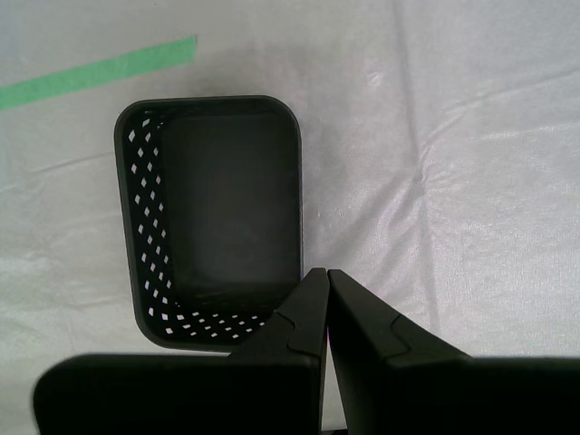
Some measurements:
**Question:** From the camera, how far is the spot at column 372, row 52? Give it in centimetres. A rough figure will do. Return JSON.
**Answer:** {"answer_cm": 27}

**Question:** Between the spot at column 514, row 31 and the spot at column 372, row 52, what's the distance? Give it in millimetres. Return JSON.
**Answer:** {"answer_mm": 101}

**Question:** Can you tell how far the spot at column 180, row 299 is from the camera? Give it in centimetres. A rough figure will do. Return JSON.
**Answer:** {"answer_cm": 33}

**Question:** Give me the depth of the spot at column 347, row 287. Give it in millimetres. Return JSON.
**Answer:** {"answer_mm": 90}

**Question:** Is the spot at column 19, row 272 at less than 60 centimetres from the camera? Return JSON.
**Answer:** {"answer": true}

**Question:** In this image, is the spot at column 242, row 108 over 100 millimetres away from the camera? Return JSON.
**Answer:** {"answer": true}

